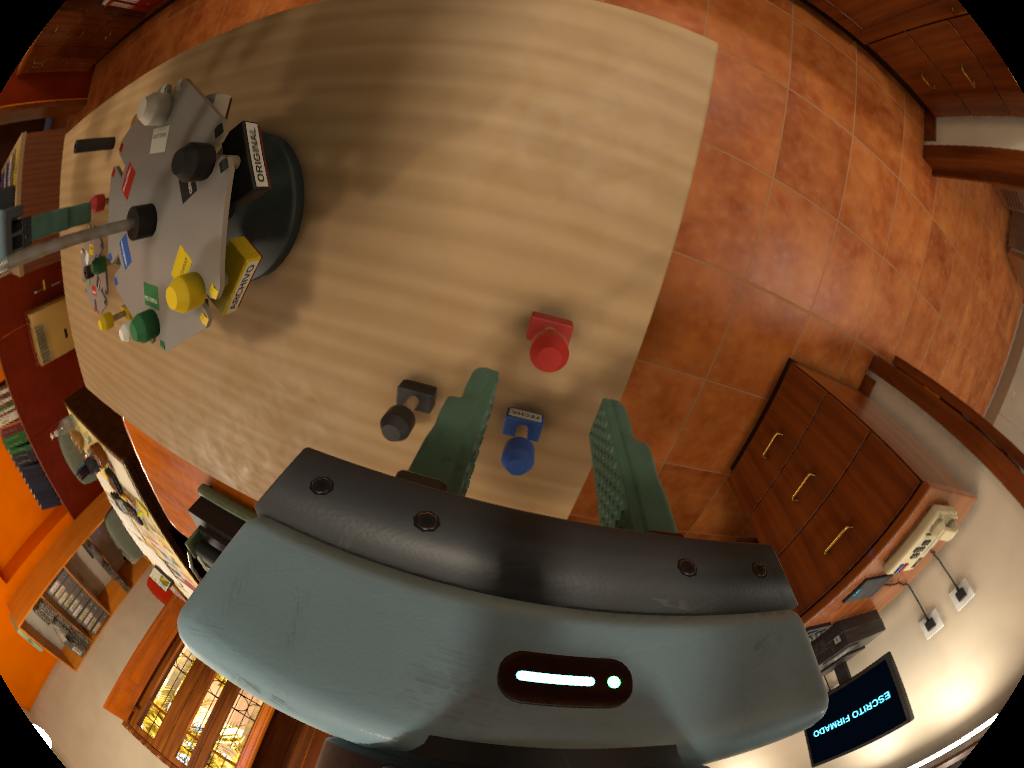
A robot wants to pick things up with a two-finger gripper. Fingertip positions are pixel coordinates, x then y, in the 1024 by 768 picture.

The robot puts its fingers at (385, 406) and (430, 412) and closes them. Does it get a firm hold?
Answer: Yes

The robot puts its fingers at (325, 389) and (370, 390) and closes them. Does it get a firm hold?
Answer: No

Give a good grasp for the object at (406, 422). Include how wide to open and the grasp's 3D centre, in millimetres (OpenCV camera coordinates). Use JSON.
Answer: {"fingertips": [[384, 392], [431, 425]], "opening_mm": 44, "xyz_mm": [-78, 19, 258]}

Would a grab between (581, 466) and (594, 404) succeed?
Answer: No

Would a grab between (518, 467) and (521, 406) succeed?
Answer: Yes

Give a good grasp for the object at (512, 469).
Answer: [[499, 455], [543, 421]]

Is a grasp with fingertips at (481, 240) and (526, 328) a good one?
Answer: No

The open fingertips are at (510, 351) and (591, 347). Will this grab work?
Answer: Yes

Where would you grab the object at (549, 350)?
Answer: [[516, 338], [584, 340]]

